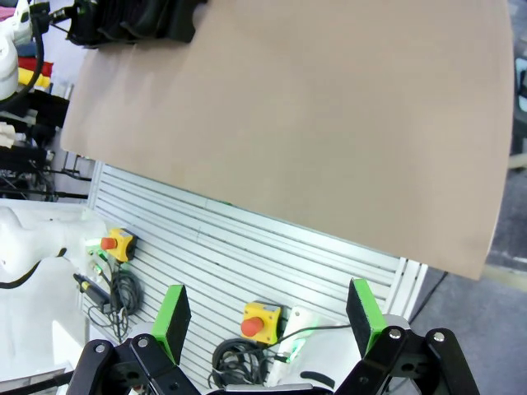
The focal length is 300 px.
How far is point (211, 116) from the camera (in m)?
0.582
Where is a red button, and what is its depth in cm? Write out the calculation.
Position in the image: (251, 325)
Opposite edges: (241, 326), (263, 326)
Apparent size = 263 − 241 = 22 px
Real size ≈ 4.4 cm
Depth = focal length × real size / apparent size = 300 × 4.4 / 22 = 60.0 cm
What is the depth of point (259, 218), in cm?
67.9
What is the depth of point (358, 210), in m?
0.459
